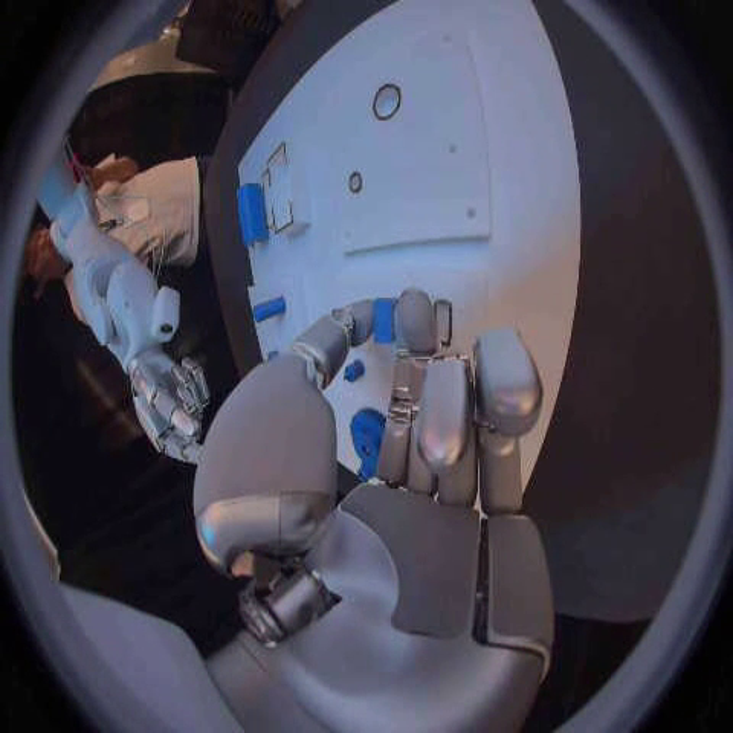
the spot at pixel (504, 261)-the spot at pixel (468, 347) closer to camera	The spot at pixel (504, 261)
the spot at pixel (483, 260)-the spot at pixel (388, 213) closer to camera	The spot at pixel (483, 260)
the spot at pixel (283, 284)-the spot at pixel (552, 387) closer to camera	The spot at pixel (552, 387)
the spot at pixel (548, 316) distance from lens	88 mm
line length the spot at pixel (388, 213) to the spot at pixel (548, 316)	110 mm
